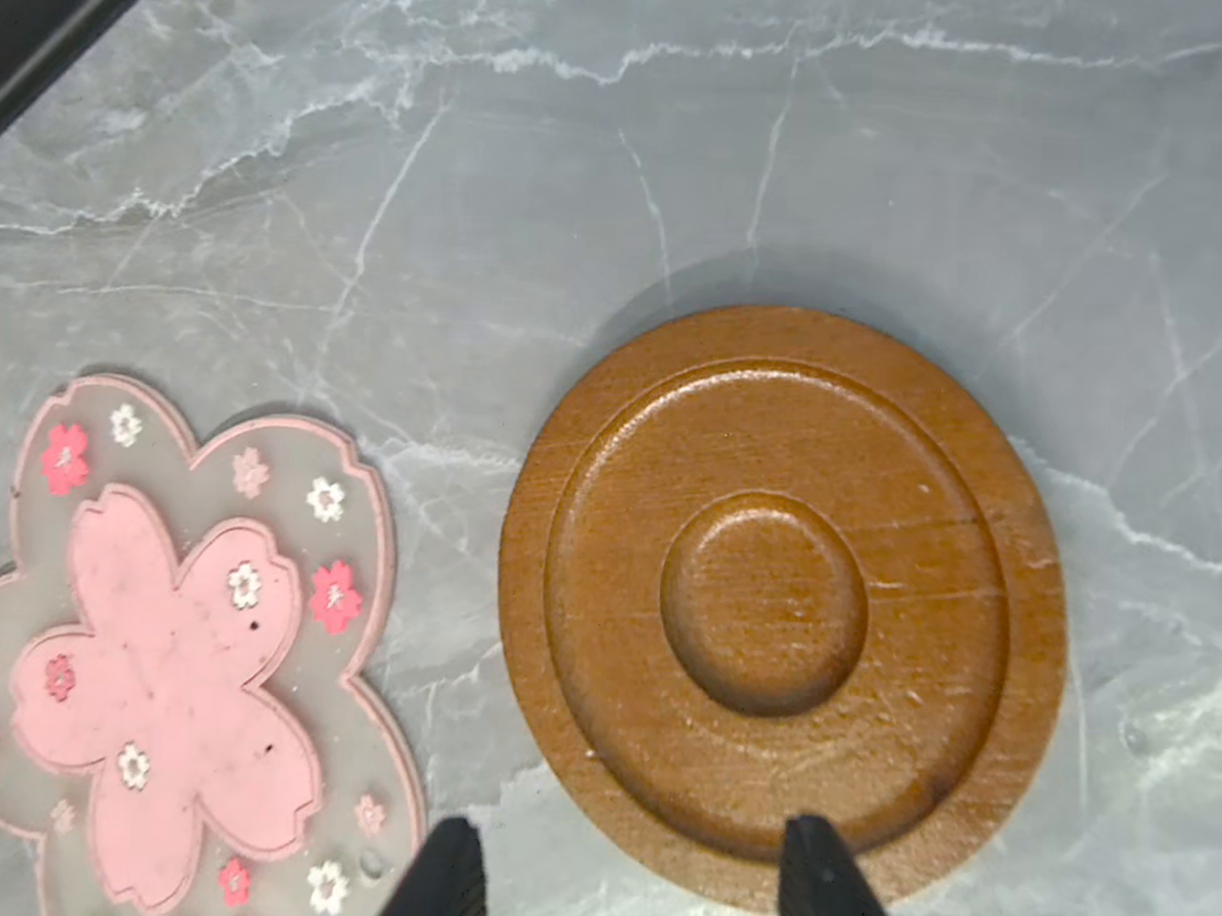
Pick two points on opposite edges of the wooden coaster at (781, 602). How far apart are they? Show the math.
Physical size ~ 10.9 cm
Opposite edges: (505, 634), (1061, 576)
Apparent size = sqrt((1061 - 505)**2 + (634 - 576)**2) = 559 px
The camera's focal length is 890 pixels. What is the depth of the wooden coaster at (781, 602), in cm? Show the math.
Distance = focal length * physical size / apparent size = 890 * 10.9 / 559 = 17.4 cm
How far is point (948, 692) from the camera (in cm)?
16.4
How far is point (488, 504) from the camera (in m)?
0.204
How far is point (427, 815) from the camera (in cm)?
20.6
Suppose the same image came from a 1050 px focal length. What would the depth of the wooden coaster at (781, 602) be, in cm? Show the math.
Distance = focal length * physical size / apparent size = 1050 * 10.9 / 559 = 20.5 cm
